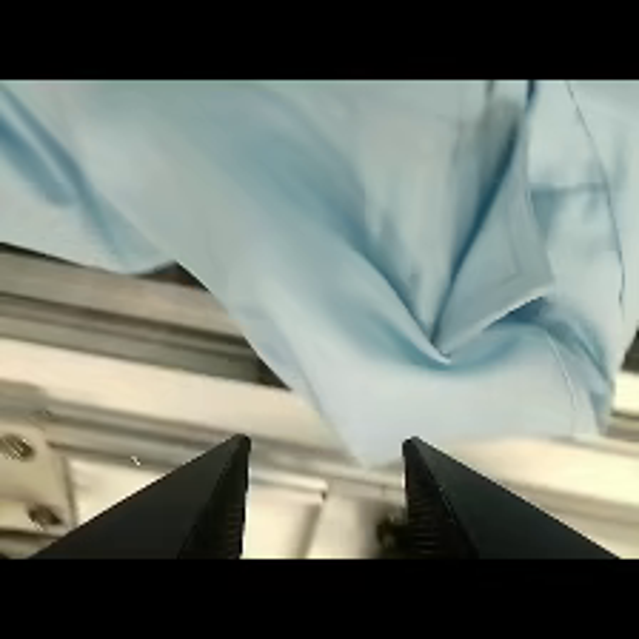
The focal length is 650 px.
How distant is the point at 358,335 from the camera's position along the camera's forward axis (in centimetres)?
30.0

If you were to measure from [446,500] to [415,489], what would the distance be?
0.025 meters

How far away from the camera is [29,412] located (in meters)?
0.346

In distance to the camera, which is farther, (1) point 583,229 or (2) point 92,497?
(2) point 92,497

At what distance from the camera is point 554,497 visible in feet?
1.254

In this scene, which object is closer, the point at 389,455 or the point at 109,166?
the point at 109,166

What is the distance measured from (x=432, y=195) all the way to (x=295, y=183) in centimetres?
5.4

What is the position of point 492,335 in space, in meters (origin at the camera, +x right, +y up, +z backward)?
(0.098, 0.009, -0.300)

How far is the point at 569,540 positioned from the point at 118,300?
0.241 m

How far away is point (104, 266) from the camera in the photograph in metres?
0.291

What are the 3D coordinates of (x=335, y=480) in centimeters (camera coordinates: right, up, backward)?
(3.3, -7.4, -38.4)

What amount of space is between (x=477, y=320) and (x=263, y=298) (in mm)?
94

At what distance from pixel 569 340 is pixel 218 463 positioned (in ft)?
0.706

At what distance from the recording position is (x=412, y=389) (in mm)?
318

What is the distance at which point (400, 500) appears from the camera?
1.294 ft

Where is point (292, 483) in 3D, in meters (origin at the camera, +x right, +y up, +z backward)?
(0.008, -0.076, -0.388)

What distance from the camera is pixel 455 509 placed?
0.127 metres

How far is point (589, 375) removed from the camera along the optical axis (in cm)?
31.1

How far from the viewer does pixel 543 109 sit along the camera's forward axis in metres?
0.232

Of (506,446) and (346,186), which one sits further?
(506,446)

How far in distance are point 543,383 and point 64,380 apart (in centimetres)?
23.9
